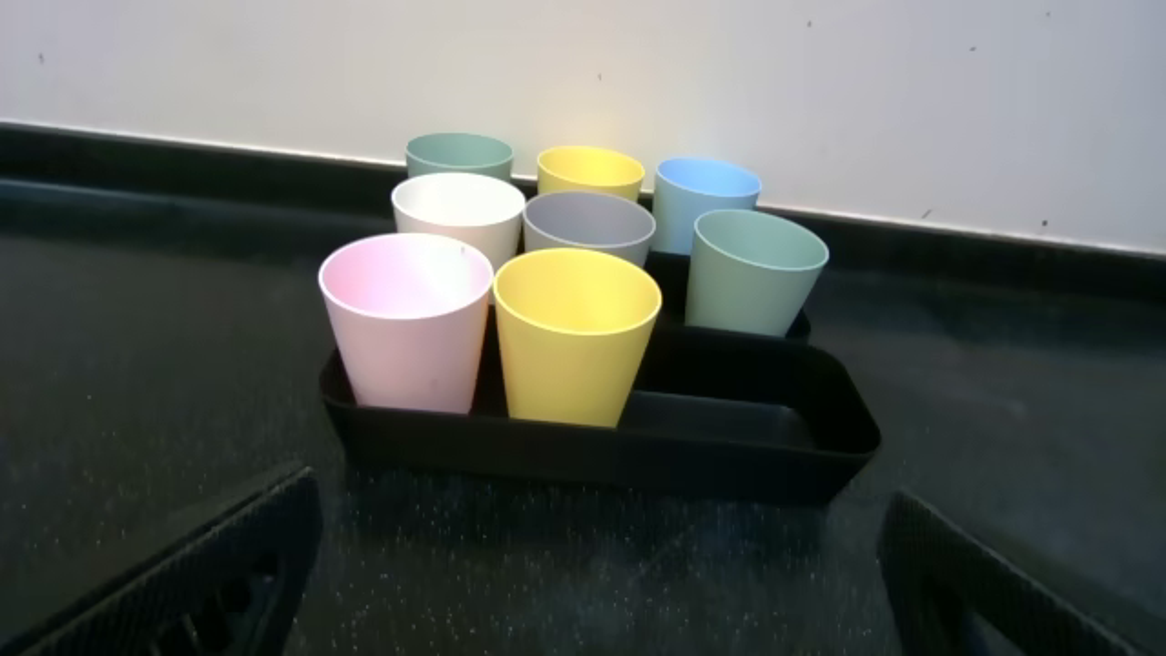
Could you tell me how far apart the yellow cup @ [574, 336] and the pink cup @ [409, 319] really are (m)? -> 0.066 m.
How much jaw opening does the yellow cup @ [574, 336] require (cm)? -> 6.4 cm.
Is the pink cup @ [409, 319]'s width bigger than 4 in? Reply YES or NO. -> NO.
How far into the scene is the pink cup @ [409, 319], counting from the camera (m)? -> 0.234 m.
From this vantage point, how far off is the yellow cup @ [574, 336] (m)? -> 0.237 m.
